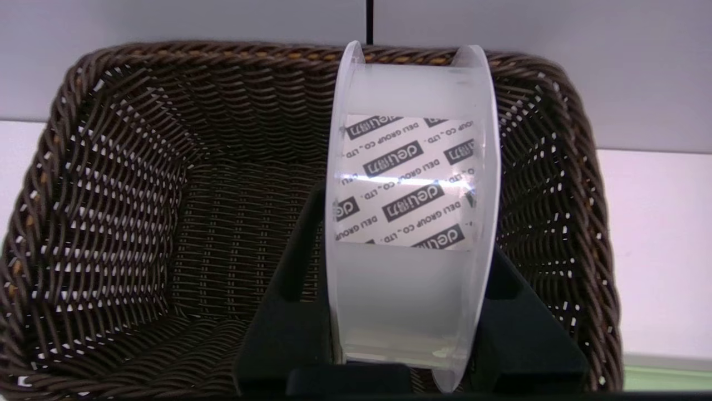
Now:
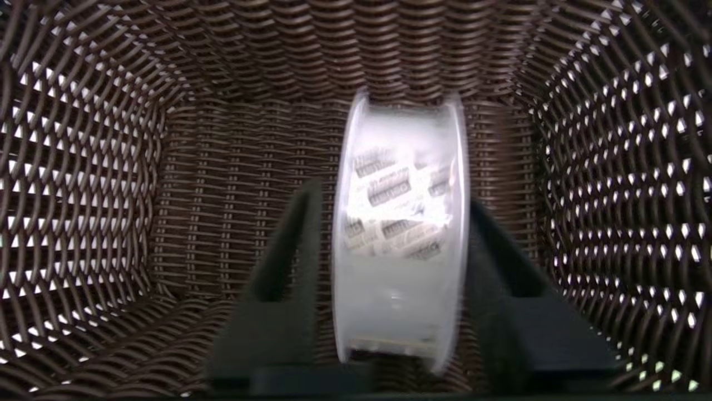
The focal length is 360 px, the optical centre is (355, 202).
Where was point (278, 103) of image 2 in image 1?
[277, 163]
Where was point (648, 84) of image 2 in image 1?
[535, 162]
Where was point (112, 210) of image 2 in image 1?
[143, 245]
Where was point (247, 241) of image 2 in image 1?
[249, 272]
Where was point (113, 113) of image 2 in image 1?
[150, 170]
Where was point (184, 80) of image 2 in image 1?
[204, 144]
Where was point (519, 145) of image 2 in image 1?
hidden
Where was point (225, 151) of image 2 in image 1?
[233, 199]
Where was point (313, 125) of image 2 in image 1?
[304, 181]
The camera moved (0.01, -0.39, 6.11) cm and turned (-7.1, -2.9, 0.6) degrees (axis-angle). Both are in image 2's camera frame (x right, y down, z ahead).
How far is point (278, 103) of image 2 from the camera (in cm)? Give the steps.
Match in image 1: (277, 163)
Lens distortion: small
With the camera's turn undone = (277, 163) rotated by (7.1, 2.9, -0.6) degrees = (294, 118)
Parallax in x = 294 - 278 = 16 px
Pixels from centre = 294 - 355 = -61 px
Depth = (focal length * move right - pixels from centre * move ahead) / parallax = (360 * 0.01 - (-61) * 6.11) / 16 = (3.6 - (-372.71)) / 16 = 376.31 / 16 = 23.5 cm
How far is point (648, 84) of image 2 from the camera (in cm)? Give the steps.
Match in image 1: (535, 162)
Lens distortion: small
With the camera's turn undone = (535, 162) rotated by (7.1, 2.9, -0.6) degrees = (562, 112)
Parallax in x = 562 - 648 = -86 px
Pixels from centre = 562 - 355 = 207 px
Depth = (focal length * move right - pixels from centre * move ahead) / parallax = (360 * 0.01 - 207 * 6.11) / (-86) = (3.6 - 1264.77) / (-86) = -1261.17 / (-86) = 14.7 cm
